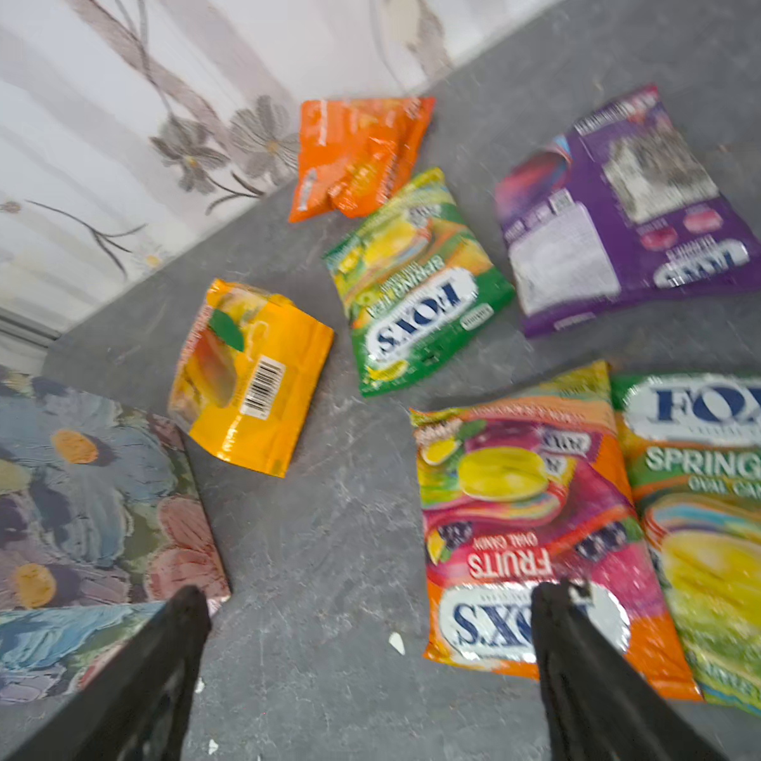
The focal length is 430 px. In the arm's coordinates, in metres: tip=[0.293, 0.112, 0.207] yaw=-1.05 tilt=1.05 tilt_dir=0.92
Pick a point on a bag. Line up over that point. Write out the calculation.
Bag: pixel (519, 463)
Where the gripper would land: (558, 608)
Error right in the picture ≈ -0.001 m
Error up in the picture ≈ 0.069 m
Picture right, in the arm's axes = (cos(yaw), sin(yaw)) = (cos(-1.05), sin(-1.05)) = (0.498, -0.867)
Picture up, in the arm's axes = (-sin(yaw), cos(yaw)) = (0.867, 0.498)
Move = error right * picture right + error up * picture up = -0.001 * (0.498, -0.867) + 0.069 * (0.867, 0.498) = (0.059, 0.035) m
Goal = tip + move = (0.293, 0.112) + (0.059, 0.035) = (0.352, 0.147) m
Distance to move = sqrt(0.059^2 + 0.035^2) = 0.069 m
Lined up to begin with (within 0.02 m)? 0.069 >= 0.02, so no
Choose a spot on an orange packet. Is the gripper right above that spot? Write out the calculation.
Orange packet: pixel (363, 138)
Where the gripper would land: (558, 608)
Error right in the picture ≈ -0.097 m
Error up in the picture ≈ 0.378 m
Picture right, in the arm's axes = (cos(yaw), sin(yaw)) = (cos(-1.05), sin(-1.05)) = (0.498, -0.867)
Picture up, in the arm's axes = (-sin(yaw), cos(yaw)) = (0.867, 0.498)
Move = error right * picture right + error up * picture up = -0.097 * (0.498, -0.867) + 0.378 * (0.867, 0.498) = (0.279, 0.272) m
Goal = tip + move = (0.293, 0.112) + (0.279, 0.272) = (0.572, 0.384) m
Distance to move = sqrt(0.279^2 + 0.272^2) = 0.390 m
Lined up (within 0.02 m)? 0.390 >= 0.02, so no
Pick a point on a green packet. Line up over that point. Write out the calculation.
Green packet: pixel (422, 286)
Where the gripper would land: (558, 608)
Error right in the picture ≈ -0.052 m
Error up in the picture ≈ 0.205 m
Picture right, in the arm's axes = (cos(yaw), sin(yaw)) = (cos(-1.05), sin(-1.05)) = (0.498, -0.867)
Picture up, in the arm's axes = (-sin(yaw), cos(yaw)) = (0.867, 0.498)
Move = error right * picture right + error up * picture up = -0.052 * (0.498, -0.867) + 0.205 * (0.867, 0.498) = (0.152, 0.147) m
Goal = tip + move = (0.293, 0.112) + (0.152, 0.147) = (0.445, 0.259) m
Distance to move = sqrt(0.152^2 + 0.147^2) = 0.211 m
Lined up to begin with (within 0.02 m)? 0.211 >= 0.02, so no
